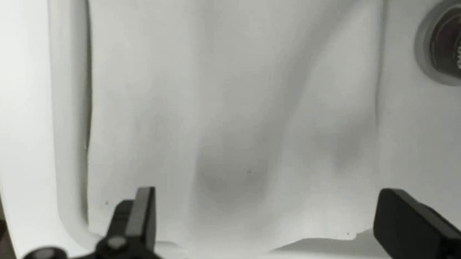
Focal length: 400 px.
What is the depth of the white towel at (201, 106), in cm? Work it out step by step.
Physical size ≈ 14.0 cm
Edge pixels: (91, 106), (375, 106)
Size in the image = 375 - 91 = 284 px
Distance from the camera = focal length × physical size / size in the image = 400 × 14.0 / 284 = 19.7 cm
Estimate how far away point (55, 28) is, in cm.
18.9
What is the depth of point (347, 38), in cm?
18.2
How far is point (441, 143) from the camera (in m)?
0.223
